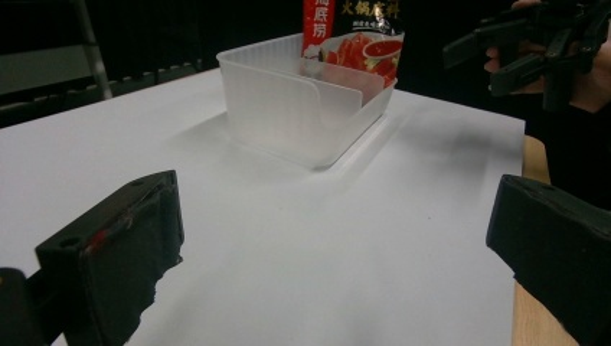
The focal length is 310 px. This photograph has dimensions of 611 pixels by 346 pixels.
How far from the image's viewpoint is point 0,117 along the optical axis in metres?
1.646

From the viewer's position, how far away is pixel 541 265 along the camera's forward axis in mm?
70

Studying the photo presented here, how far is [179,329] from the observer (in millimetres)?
178

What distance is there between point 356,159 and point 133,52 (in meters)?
2.393

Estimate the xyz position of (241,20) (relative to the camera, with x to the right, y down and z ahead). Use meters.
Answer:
(-0.302, -0.716, 1.462)

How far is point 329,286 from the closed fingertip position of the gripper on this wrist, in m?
0.119

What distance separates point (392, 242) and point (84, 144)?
1.070 ft

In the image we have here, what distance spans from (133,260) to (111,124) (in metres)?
0.362

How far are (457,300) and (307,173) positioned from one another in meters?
0.170

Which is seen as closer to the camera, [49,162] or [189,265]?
[189,265]

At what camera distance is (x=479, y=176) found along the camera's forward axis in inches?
13.42

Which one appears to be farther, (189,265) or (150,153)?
(150,153)

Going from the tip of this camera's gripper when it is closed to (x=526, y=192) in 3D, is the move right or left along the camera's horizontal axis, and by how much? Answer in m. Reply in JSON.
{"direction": "right", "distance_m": 0.044}

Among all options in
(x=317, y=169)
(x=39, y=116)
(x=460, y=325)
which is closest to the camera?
(x=460, y=325)

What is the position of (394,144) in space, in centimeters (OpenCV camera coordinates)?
(10.8, -3.5, 38.3)

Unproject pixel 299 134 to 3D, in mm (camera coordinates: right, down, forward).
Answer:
(-7, -38, 307)

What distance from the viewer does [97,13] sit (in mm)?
1921

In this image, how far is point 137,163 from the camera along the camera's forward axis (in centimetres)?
30.8

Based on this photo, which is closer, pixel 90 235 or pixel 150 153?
pixel 90 235

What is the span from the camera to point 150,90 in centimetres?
46.6

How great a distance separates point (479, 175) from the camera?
1.125ft

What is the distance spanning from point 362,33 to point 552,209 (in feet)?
1.315

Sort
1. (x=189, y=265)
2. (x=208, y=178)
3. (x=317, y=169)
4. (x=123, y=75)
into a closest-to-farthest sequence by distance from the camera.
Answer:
(x=189, y=265)
(x=208, y=178)
(x=317, y=169)
(x=123, y=75)

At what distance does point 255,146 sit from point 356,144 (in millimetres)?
120

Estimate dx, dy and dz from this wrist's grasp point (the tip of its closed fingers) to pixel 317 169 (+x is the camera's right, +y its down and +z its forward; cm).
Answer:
(0.3, -1.2, 21.2)

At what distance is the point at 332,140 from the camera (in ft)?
0.990

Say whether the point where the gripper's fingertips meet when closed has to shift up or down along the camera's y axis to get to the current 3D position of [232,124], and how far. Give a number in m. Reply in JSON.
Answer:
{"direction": "up", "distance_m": 0.061}
